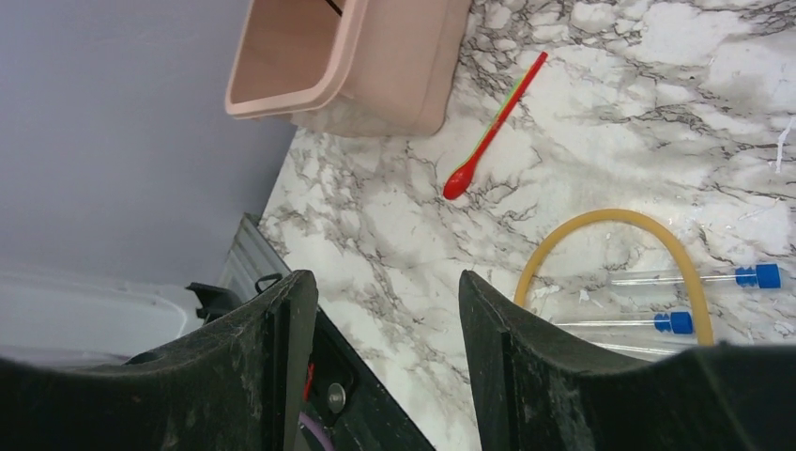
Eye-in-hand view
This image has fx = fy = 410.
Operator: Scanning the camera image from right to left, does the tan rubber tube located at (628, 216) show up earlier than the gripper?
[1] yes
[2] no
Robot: [1]
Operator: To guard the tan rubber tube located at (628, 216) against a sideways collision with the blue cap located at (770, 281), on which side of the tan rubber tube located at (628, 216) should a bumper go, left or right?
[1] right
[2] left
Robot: [1]
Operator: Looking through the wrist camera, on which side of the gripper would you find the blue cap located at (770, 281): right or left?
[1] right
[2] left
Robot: [1]
